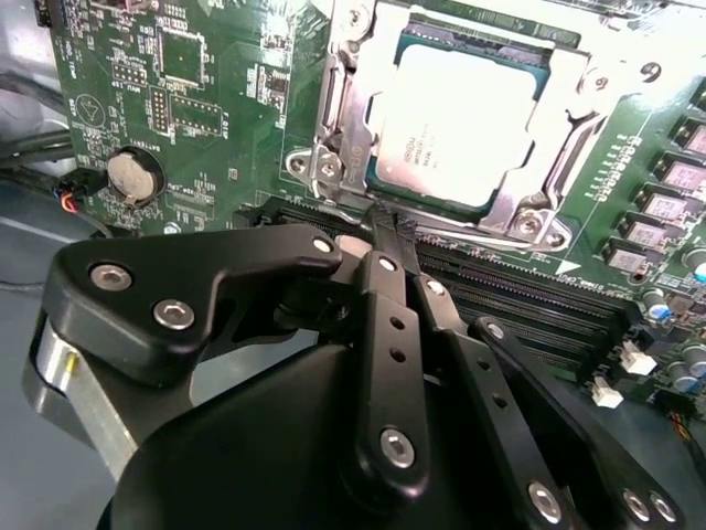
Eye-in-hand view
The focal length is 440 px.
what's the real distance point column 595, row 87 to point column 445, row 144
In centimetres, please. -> 4.3
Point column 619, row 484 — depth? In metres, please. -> 0.078
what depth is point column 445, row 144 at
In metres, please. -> 0.134
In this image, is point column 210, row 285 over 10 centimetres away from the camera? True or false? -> false
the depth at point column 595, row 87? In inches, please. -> 4.7
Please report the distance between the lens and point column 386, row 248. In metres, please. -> 0.126
